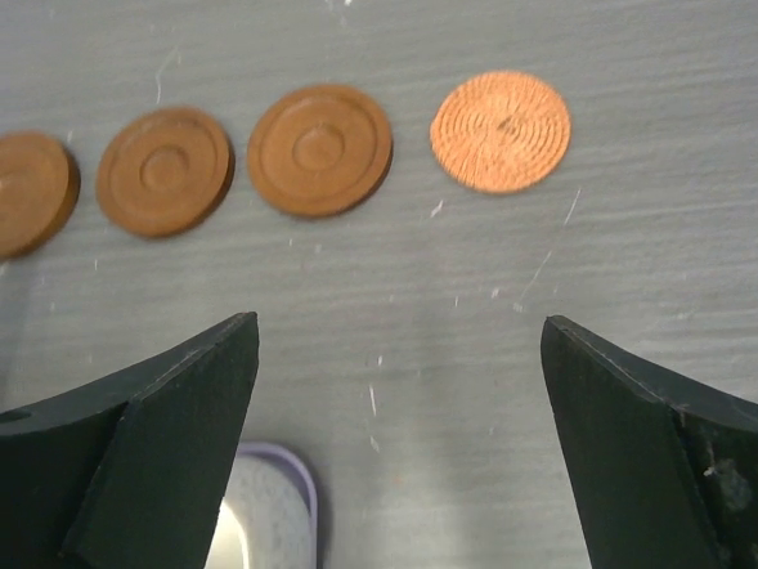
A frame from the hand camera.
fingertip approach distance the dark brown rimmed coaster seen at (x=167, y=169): 9 inches
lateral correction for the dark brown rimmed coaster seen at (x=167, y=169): left
